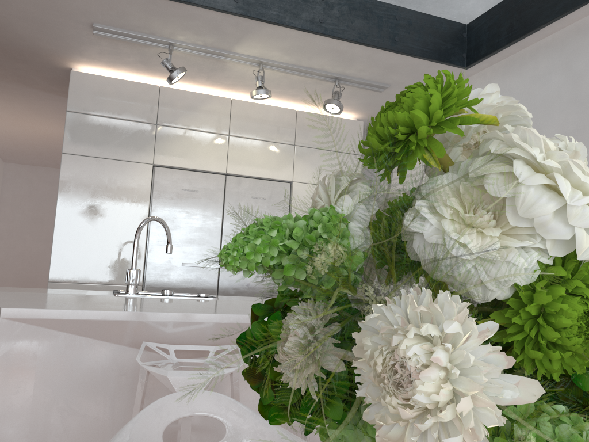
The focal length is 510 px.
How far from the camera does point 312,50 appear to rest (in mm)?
3323

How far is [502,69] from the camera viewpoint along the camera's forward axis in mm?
3304

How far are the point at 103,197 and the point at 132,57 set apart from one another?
1020 millimetres

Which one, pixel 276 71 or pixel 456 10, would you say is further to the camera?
pixel 276 71

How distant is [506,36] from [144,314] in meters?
2.65

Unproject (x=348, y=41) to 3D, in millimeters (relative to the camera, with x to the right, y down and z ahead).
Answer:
(333, -1110, 3161)

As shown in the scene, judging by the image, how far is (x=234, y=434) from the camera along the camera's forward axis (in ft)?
4.47

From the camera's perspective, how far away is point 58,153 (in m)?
6.83

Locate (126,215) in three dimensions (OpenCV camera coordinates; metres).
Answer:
(-1.24, -0.04, 3.76)

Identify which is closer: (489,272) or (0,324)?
(489,272)

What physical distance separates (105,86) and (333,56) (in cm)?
171

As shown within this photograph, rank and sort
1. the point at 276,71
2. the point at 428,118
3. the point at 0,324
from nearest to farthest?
1. the point at 428,118
2. the point at 0,324
3. the point at 276,71

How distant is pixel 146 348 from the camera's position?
1989 mm

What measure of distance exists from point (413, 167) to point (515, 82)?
10.8ft

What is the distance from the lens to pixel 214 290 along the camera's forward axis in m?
3.95

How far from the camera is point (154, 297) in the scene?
7.90ft

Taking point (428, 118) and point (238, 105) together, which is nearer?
point (428, 118)

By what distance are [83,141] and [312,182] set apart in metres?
1.81

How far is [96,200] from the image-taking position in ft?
12.1

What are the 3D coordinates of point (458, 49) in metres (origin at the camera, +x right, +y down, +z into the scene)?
(1.10, -1.15, 3.43)

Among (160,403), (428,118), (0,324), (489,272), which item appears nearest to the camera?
(489,272)

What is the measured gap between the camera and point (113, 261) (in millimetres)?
3700

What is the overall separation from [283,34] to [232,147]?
3.91 ft
